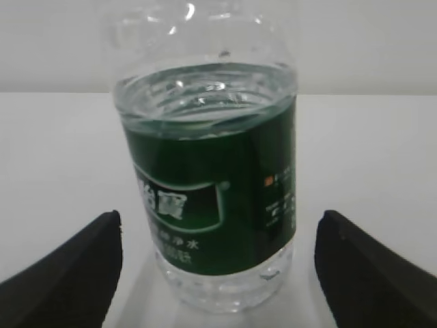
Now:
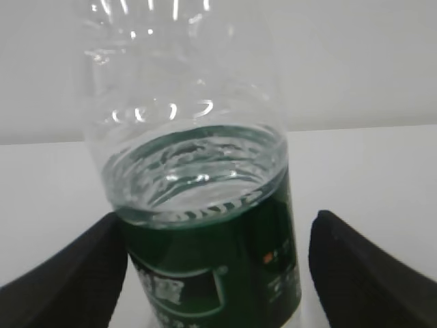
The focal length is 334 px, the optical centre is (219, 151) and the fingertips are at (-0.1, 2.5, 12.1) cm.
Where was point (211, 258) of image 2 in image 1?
[215, 172]
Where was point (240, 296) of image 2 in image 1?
[239, 214]
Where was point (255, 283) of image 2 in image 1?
[255, 203]
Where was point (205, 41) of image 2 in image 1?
out of view
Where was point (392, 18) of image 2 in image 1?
out of view
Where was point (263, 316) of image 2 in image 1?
[259, 239]
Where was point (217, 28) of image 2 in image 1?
out of view
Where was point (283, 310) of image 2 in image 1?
[277, 237]
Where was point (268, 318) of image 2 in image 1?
[262, 241]
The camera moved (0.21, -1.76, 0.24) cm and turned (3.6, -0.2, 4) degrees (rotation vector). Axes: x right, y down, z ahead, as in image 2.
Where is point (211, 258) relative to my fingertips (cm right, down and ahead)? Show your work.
In image 1: (215, 172)
Lens distortion: small
Without the rotation = (215, 172) rotated by (-3.6, 0.2, -4) degrees = (218, 193)
Disparity in y = 193 - 258 = -65 px
Pixels from centre = 193 - 151 = 42 px
Depth = (focal length * move down - pixels from centre * move ahead) / disparity = (334 * (-1.76) - 42 * 0.24) / (-65) = (-587.84 - 10.08) / (-65) = -597.92 / (-65) = 9.2 cm
Right of the camera = (x - centre x) * depth / focal length = (211 - 219) * 9.2 / 334 = -0.2 cm
Down from the camera = (y - centre y) * depth / focal length = (258 - 151) * 9.2 / 334 = 2.9 cm
From the fingertips = (right, down, depth) - fingertips = (-0.2, 2.9, 9.2) - (-0.1, 2.5, 12.1) = (-0.1, 0.4, -2.9) cm
Between the fingers? maybe
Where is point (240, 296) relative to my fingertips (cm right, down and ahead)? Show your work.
In image 1: (239, 214)
Lens distortion: small
Without the rotation = (239, 214) rotated by (-3.6, 0.2, -4) degrees = (246, 234)
Disparity in y = 234 - 296 = -62 px
Pixels from centre = 234 - 151 = 83 px
Depth = (focal length * move down - pixels from centre * move ahead) / disparity = (334 * (-1.76) - 83 * 0.24) / (-62) = (-587.84 - 19.92) / (-62) = -607.76 / (-62) = 9.8 cm
Right of the camera = (x - centre x) * depth / focal length = (240 - 219) * 9.8 / 334 = 0.6 cm
Down from the camera = (y - centre y) * depth / focal length = (296 - 151) * 9.8 / 334 = 4.3 cm
From the fingertips = (right, down, depth) - fingertips = (0.6, 4.3, 9.8) - (-0.1, 2.5, 12.1) = (0.7, 1.8, -2.3) cm
Between the fingers? maybe
